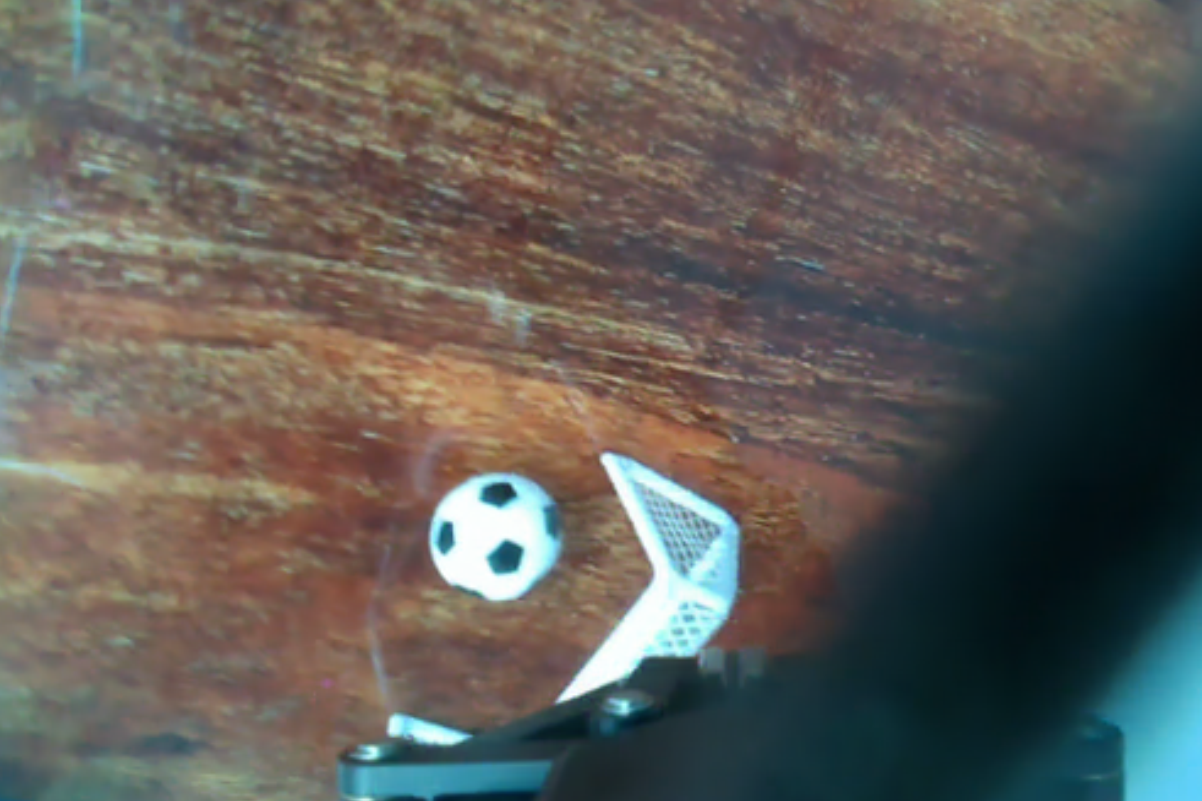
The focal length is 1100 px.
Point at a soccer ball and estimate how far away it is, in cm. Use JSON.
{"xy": [498, 520], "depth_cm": 30.3}
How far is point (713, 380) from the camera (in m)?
0.345
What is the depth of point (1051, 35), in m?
0.335
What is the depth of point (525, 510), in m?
0.307
